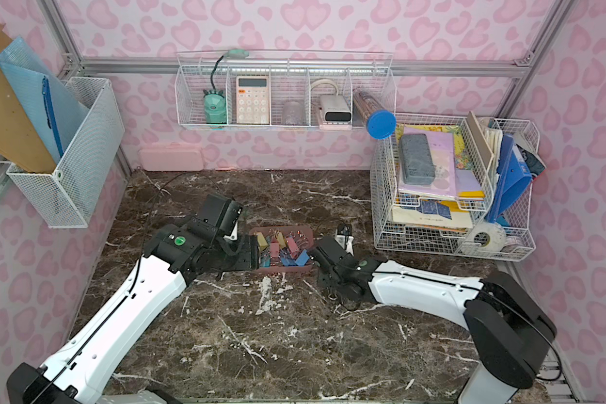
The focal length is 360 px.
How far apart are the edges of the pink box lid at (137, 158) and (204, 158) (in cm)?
22.6
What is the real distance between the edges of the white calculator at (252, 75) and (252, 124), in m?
0.13
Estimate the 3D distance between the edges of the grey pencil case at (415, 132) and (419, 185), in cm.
16.1
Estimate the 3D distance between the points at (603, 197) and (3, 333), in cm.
130.0
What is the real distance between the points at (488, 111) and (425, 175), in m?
0.41
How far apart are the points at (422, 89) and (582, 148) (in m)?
0.41
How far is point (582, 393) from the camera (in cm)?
83.4
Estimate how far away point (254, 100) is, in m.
0.97
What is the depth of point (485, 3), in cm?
87.0
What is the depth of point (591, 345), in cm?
82.0
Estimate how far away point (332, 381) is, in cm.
81.1
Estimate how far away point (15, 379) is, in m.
0.40
